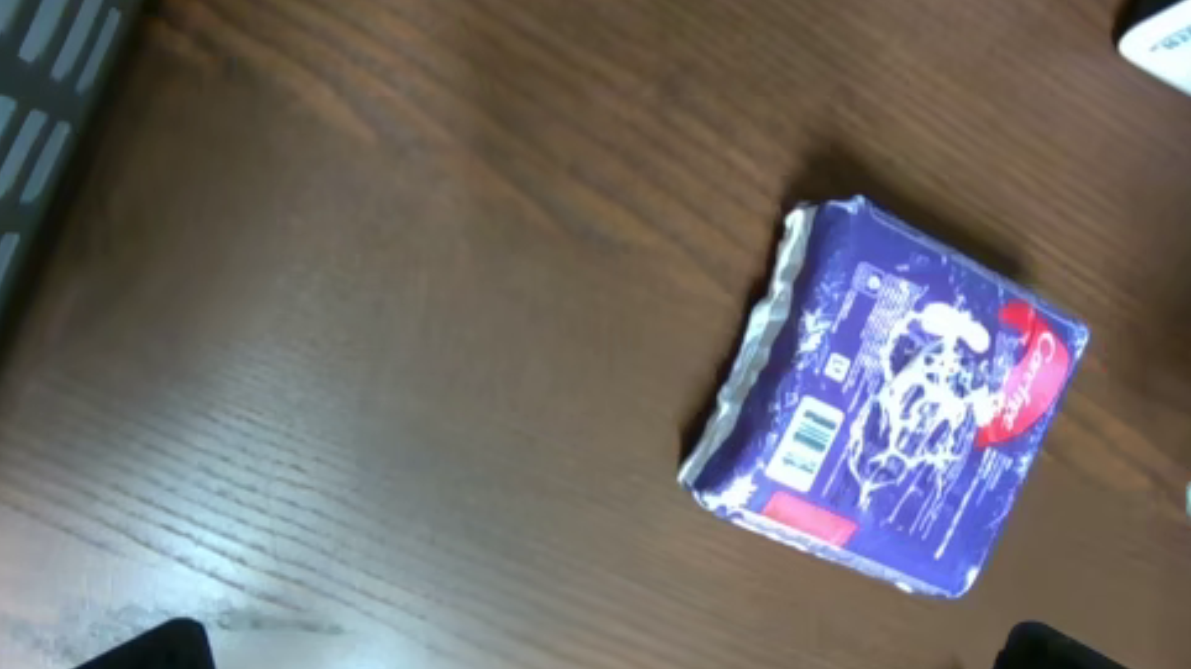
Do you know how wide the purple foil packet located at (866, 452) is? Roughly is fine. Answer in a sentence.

It's about 12cm across.

